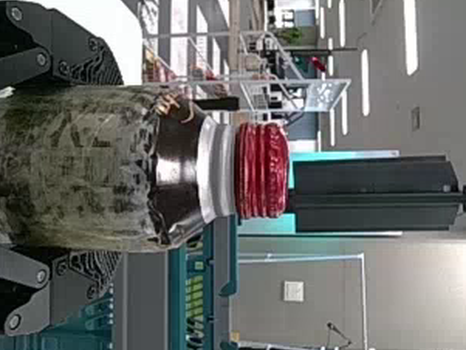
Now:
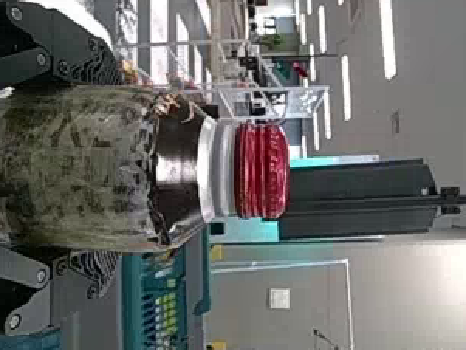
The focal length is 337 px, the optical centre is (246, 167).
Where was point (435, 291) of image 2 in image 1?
[452, 291]
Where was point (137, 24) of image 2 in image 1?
[157, 15]
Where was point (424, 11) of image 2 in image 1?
[450, 5]
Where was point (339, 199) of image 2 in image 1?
[359, 193]
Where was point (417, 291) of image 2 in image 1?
[433, 290]
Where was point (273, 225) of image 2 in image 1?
[290, 217]
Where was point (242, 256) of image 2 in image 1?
[257, 247]
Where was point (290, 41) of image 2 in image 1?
[308, 34]
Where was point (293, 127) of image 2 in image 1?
[310, 121]
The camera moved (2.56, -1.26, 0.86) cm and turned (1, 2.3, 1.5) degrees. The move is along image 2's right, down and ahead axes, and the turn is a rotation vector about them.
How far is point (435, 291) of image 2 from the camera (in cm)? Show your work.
Same point in image 1: (452, 291)
Lens distortion: small
Corrected for the turn = (452, 291) rotated by (-1, -2.3, -1.5) degrees = (438, 290)
Parallax in x = 438 - 435 = 3 px, too small to triangulate
Depth ≈ 210.8 cm
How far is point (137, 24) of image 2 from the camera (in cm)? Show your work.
Same point in image 1: (157, 15)
Lens distortion: small
Corrected for the turn = (157, 15) rotated by (-1, -2.3, -1.5) degrees = (139, 23)
Parallax in x = 139 - 137 = 2 px, too small to triangulate
Depth ≈ 299.8 cm
